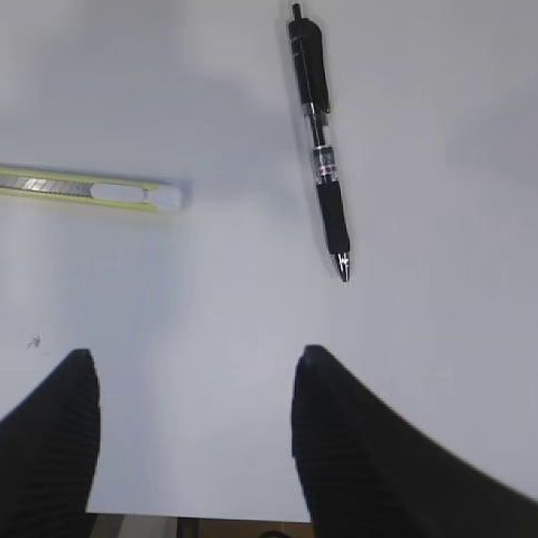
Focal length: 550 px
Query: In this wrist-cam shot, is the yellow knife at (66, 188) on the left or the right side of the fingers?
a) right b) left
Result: b
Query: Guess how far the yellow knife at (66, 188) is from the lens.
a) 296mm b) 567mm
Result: a
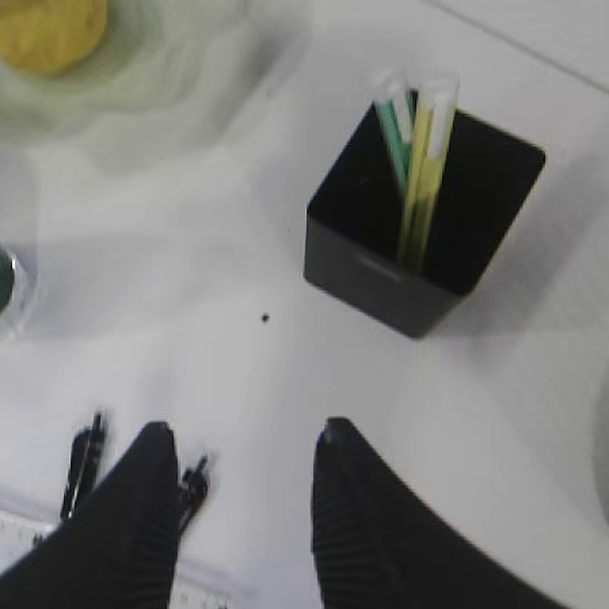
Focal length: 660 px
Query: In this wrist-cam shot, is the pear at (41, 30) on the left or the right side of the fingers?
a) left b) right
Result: a
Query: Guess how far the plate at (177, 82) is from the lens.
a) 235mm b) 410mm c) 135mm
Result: b
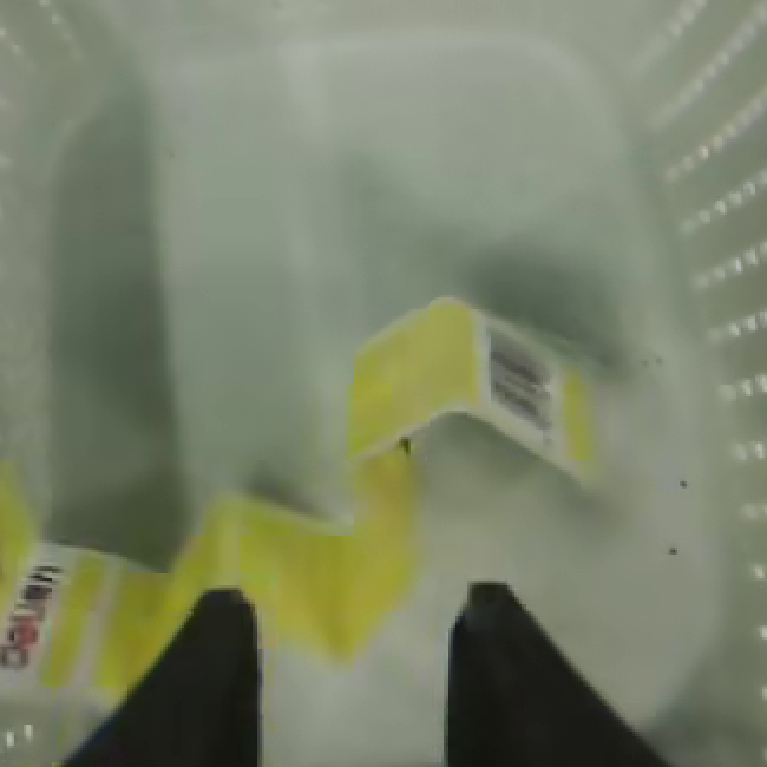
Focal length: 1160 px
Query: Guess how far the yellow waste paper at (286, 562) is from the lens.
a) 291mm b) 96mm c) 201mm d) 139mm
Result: c
